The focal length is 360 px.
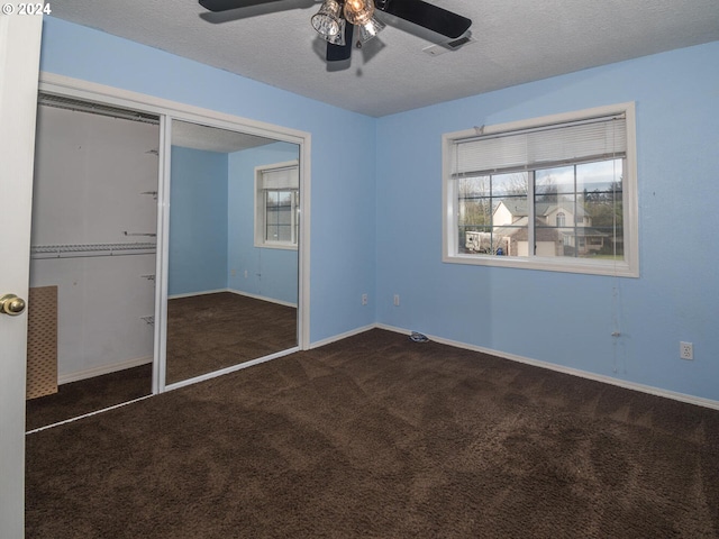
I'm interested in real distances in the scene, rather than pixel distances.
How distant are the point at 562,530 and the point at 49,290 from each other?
11.7ft

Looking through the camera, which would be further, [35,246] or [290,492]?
[35,246]

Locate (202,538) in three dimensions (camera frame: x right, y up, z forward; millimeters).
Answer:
(-614, -1054, 1416)

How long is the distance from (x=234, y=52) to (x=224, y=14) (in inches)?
18.1

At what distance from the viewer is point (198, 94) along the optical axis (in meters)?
2.75

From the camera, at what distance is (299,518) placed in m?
1.53

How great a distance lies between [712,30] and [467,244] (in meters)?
2.25

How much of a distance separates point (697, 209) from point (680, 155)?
1.29 feet

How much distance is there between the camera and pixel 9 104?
3.43 feet

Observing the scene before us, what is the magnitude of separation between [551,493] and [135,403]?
2.59 meters

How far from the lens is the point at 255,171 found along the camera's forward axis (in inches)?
176

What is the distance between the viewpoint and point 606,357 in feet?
9.43

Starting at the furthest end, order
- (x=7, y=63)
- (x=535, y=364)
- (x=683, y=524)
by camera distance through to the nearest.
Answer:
(x=535, y=364)
(x=683, y=524)
(x=7, y=63)

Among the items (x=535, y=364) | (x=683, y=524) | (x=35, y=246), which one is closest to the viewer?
(x=683, y=524)

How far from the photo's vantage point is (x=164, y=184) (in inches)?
103

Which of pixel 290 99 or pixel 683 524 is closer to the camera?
pixel 683 524

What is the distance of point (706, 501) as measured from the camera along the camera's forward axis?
64.1 inches

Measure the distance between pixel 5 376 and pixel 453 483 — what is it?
1.78 m

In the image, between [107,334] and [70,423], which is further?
[107,334]

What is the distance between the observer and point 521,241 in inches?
136

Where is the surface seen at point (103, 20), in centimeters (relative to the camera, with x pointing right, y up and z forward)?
(-155, 151, 219)

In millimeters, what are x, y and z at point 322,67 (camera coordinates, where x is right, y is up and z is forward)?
(-287, 1584, 2840)

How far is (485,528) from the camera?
148cm
